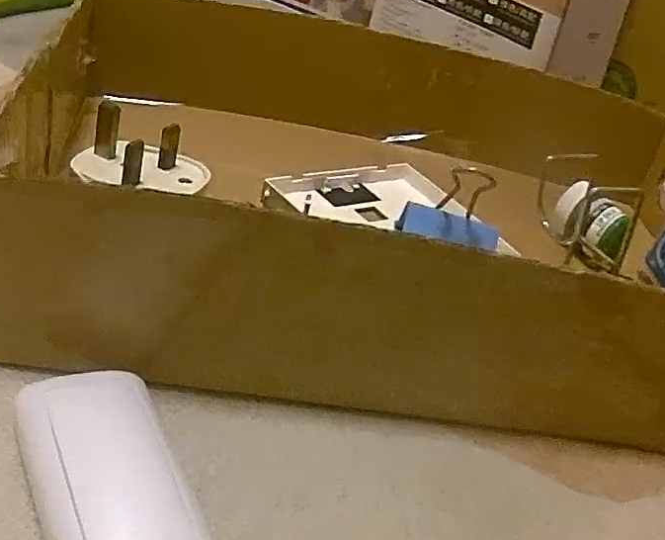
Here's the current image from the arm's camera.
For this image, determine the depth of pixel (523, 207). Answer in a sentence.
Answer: Relative to the camera, pixel (523, 207) sits at a depth of 0.386m.
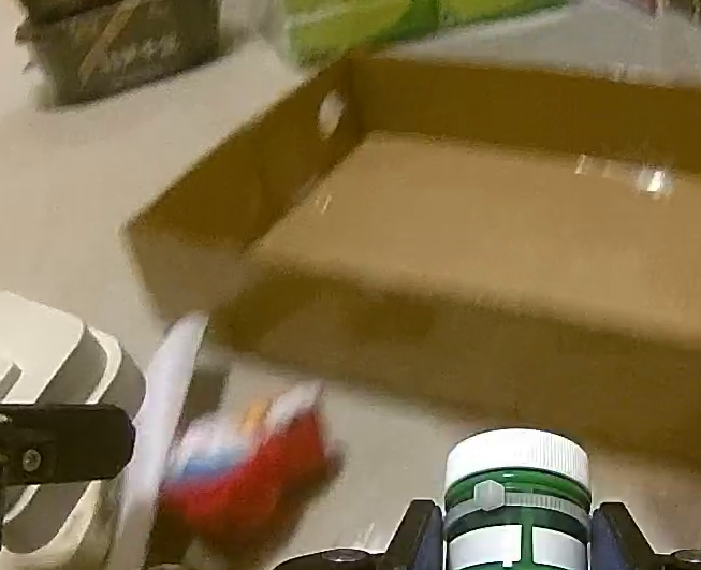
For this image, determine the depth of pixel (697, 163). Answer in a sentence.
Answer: Relative to the camera, pixel (697, 163) sits at a depth of 0.422m.
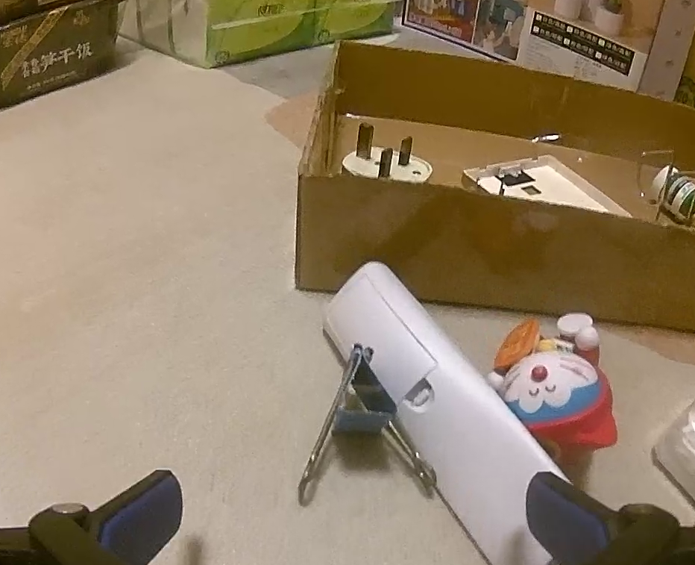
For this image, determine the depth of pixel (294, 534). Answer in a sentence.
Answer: Relative to the camera, pixel (294, 534) sits at a depth of 0.176m.
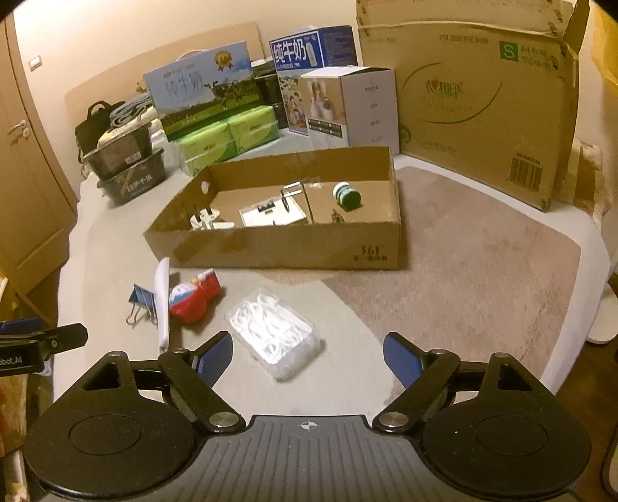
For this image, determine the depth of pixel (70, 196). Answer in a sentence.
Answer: Relative to the camera, pixel (70, 196) sits at a depth of 1.344m.
